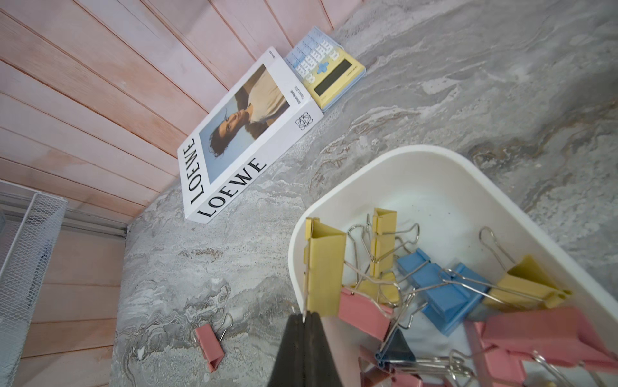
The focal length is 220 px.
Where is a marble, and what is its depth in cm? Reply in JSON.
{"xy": [490, 79], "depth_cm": 21.6}
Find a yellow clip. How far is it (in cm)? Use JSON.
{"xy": [378, 250], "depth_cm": 17.7}
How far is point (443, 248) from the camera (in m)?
0.193
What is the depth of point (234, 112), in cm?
37.0
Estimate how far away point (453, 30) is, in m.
0.254
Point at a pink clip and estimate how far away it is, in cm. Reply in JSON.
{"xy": [209, 343], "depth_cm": 28.2}
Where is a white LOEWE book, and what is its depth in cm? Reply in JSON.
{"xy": [267, 112], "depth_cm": 32.4}
